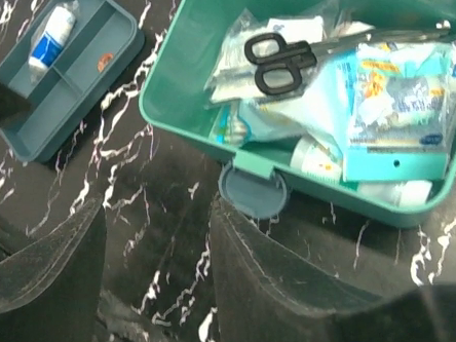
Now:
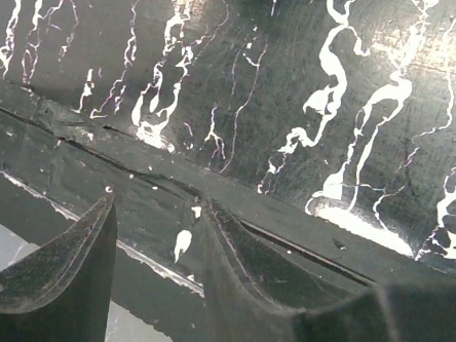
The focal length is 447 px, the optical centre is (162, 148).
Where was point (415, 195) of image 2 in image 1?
out of view
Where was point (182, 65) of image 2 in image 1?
hidden
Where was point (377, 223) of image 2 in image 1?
out of view
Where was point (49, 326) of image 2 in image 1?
on the gripper
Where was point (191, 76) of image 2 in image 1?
hidden
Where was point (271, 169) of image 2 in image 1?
out of view
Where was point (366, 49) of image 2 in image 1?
hidden
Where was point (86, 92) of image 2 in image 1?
[150, 294]
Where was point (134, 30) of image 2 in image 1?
[208, 245]
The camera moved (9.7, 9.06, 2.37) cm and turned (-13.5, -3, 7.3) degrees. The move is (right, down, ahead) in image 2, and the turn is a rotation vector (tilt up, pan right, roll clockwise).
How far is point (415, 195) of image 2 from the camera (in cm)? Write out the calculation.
Same point in image 1: out of view, so can't triangulate
Depth ≈ 28.6 cm
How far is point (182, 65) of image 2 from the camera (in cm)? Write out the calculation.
Same point in image 1: hidden, so can't triangulate
Depth ≈ 37.8 cm
